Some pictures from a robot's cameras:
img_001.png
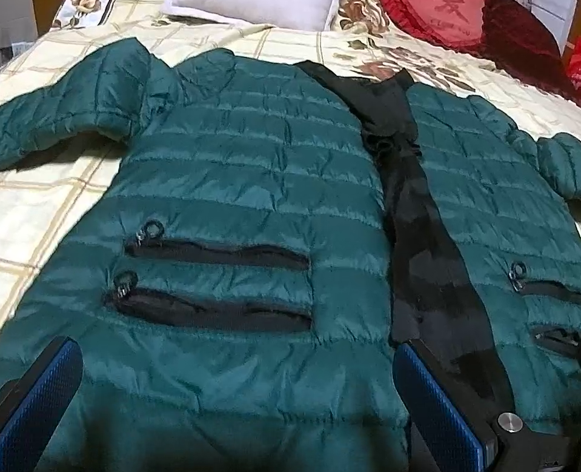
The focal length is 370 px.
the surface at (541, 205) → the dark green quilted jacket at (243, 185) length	29.4 centimeters.
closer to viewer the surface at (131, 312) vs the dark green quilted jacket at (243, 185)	The surface at (131, 312).
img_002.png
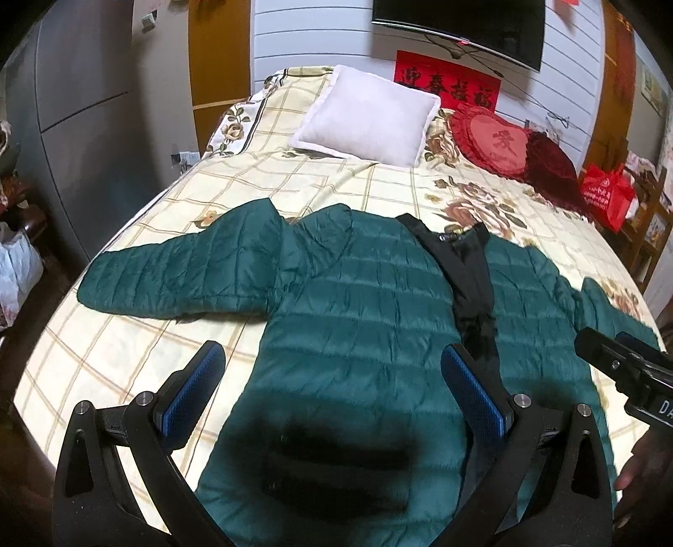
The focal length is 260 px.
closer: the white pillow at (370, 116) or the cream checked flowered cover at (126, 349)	The cream checked flowered cover.
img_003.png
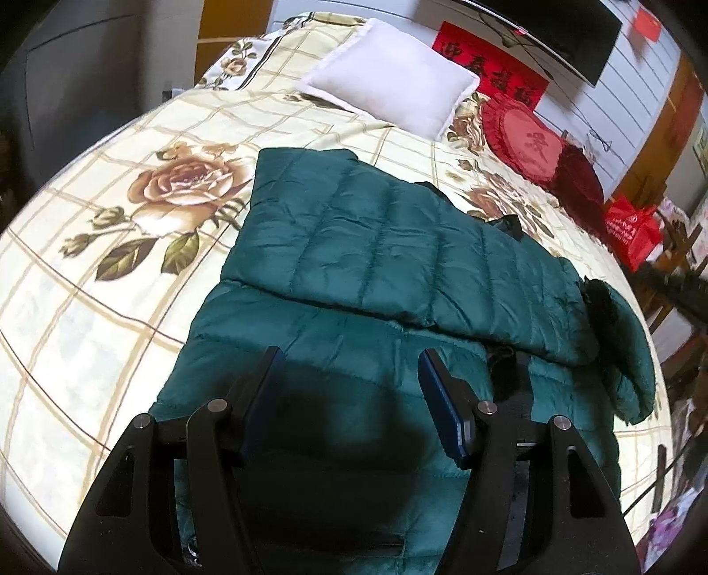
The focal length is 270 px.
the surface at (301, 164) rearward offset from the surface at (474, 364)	4.9 centimeters.
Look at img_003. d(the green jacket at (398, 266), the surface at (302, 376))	10.0 centimeters.
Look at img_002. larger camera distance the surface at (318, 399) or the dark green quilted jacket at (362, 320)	The dark green quilted jacket at (362, 320).
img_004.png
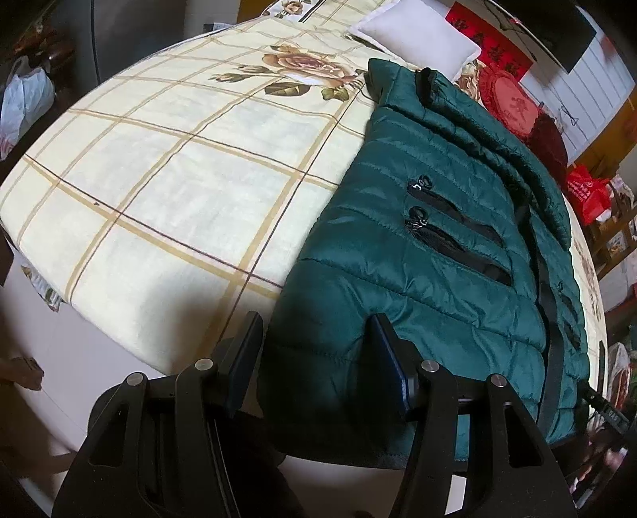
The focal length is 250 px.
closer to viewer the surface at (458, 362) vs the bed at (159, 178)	The surface at (458, 362).
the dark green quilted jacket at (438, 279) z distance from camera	13.6 centimeters.
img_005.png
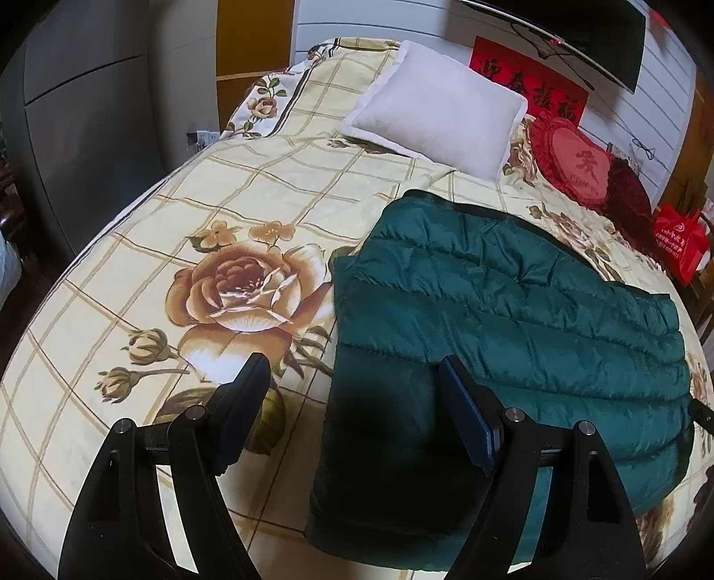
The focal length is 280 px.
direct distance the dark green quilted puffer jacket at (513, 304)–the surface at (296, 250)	22.2 centimeters.
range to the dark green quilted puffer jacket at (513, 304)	14.4 centimeters.
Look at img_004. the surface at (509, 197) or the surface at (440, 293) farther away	The surface at (509, 197).
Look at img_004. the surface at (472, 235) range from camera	17.2 centimeters.
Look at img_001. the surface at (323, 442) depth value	13.7 centimeters.
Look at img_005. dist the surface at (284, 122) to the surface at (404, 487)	75.9 centimeters.
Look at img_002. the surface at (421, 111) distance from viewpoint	70.4 centimeters.
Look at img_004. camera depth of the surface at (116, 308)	10.9 centimeters.
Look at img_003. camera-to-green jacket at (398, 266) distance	19.2 centimeters.
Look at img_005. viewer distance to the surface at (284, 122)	60.2 centimeters.
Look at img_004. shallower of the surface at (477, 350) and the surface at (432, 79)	The surface at (477, 350).
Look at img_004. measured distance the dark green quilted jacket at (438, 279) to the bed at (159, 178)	20.9 centimeters.
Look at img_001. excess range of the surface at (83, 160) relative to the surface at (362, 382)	15.7 centimeters.
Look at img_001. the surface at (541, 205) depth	31.4 centimeters.
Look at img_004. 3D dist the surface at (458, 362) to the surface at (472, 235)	10.9 centimeters.
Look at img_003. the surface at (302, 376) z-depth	14.8 centimeters.
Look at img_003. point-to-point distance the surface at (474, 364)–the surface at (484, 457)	14.5 centimeters.
